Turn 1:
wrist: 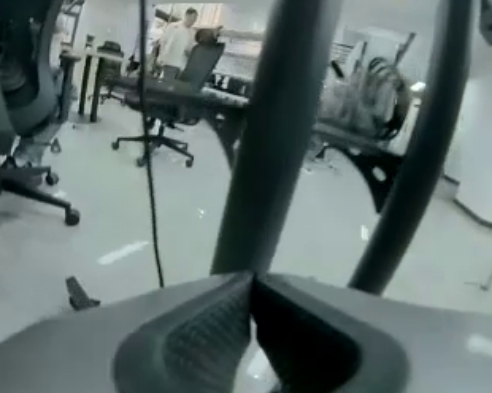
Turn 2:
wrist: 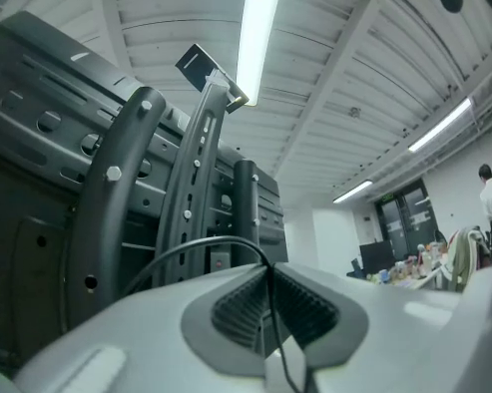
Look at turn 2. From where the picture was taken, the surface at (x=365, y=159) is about 238.2 centimeters away.
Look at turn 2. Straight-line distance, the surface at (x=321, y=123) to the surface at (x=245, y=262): 208.7 centimeters.
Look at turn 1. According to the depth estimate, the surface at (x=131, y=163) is 151.7 centimeters from the camera.
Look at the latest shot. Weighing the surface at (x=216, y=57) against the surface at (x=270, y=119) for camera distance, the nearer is the surface at (x=216, y=57).
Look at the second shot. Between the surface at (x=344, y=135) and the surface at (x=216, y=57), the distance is 198.5 centimeters.
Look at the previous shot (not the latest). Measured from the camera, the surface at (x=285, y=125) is 15.1 centimeters away.
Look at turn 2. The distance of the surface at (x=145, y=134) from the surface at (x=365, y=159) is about 337.4 centimeters.
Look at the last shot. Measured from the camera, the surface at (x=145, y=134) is 15.1 centimeters away.
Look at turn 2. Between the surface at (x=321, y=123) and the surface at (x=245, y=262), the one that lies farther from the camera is the surface at (x=321, y=123).
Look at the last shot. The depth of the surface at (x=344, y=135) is 187.1 centimeters.
